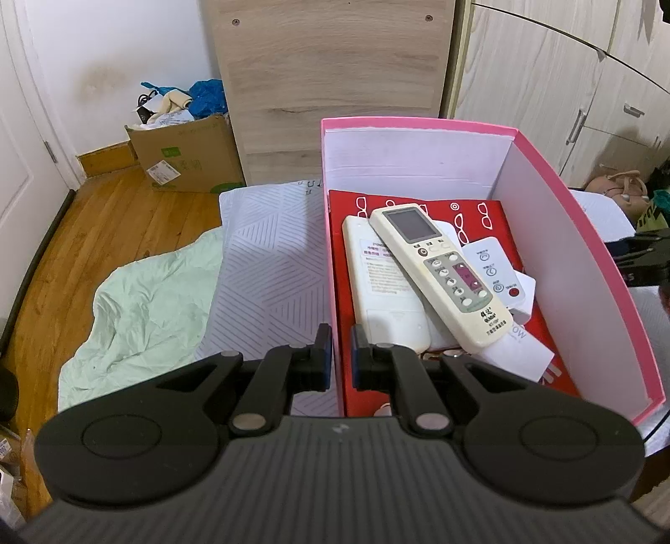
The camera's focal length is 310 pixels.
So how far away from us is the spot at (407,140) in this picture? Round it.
28 centimeters.

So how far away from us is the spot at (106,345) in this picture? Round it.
53 centimeters.

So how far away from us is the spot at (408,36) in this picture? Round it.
46 centimeters.

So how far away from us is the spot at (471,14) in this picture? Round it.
40 centimeters.

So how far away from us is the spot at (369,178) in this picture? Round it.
31 centimeters.

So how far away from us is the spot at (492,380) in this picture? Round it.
7 centimeters.

